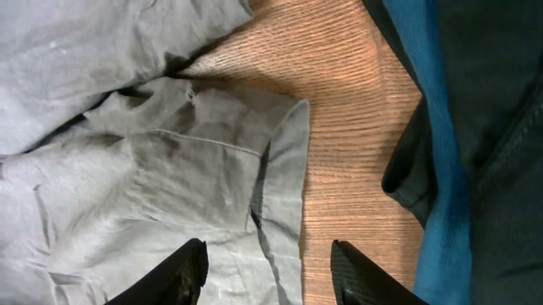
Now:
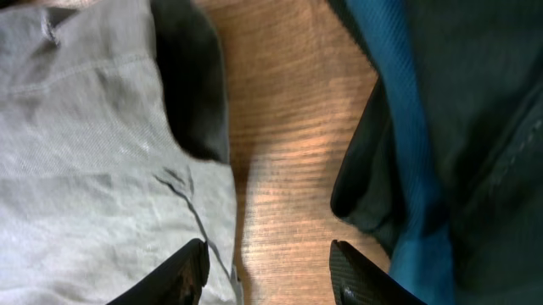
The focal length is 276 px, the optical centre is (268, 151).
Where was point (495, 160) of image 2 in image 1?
[498, 153]
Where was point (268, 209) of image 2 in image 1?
[332, 188]
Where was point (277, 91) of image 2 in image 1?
[347, 102]
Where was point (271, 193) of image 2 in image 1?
[335, 176]
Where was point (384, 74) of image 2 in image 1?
[427, 95]
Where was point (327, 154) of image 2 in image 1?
[381, 149]
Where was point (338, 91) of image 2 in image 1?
[392, 104]
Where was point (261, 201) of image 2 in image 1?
[327, 181]
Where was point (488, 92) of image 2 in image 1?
[494, 109]
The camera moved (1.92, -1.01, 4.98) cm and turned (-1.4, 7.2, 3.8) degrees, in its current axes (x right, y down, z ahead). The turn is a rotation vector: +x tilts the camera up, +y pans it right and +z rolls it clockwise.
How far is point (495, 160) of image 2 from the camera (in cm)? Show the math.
In image 1: (498, 153)
Lens distortion: small
Corrected for the turn = (498, 153) rotated by (1.4, -7.2, -3.8) degrees = (444, 134)
Parallax in x = 444 - 495 = -51 px
Pixels from centre = 444 - 268 = 176 px
Depth = (focal length × move right - pixels from centre × move ahead) / parallax = (276 × 1.92 - 176 × 4.98) / (-51) = (529.92 - 876.48) / (-51) = -346.56 / (-51) = 6.8 cm
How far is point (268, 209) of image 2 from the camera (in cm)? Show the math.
In image 1: (332, 188)
Lens distortion: small
Corrected for the turn = (332, 188) rotated by (1.4, -7.2, -3.8) degrees = (298, 177)
Parallax in y = 177 - 209 = -32 px
Pixels from centre = 177 - 151 = 26 px
Depth = (focal length × move down - pixels from centre × move ahead) / parallax = (276 × (-1.01) - 26 × 4.98) / (-32) = (-278.76 - 129.48) / (-32) = -408.24 / (-32) = 12.8 cm
